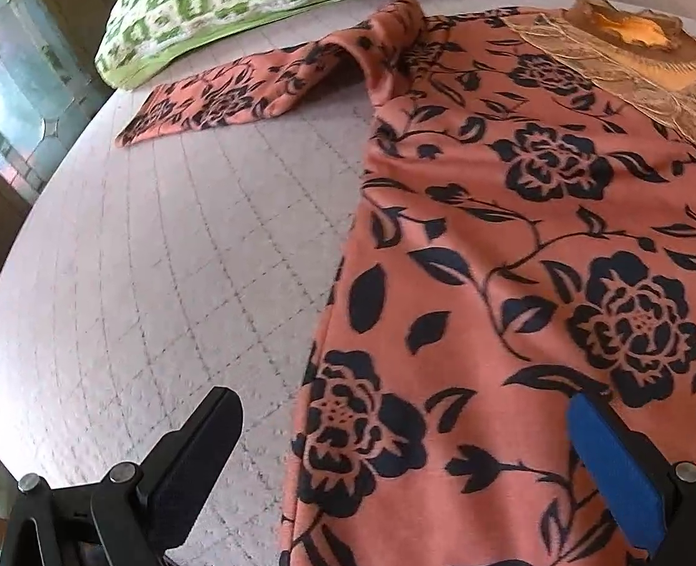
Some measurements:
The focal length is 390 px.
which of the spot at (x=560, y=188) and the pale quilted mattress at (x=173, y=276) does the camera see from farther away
The pale quilted mattress at (x=173, y=276)
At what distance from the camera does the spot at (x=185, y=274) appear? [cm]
22.3 cm
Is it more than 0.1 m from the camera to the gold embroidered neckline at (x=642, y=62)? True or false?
True
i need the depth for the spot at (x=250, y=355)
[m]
0.183 m
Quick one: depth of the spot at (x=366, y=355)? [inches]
6.3 in
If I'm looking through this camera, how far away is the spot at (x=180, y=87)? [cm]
38.8 cm
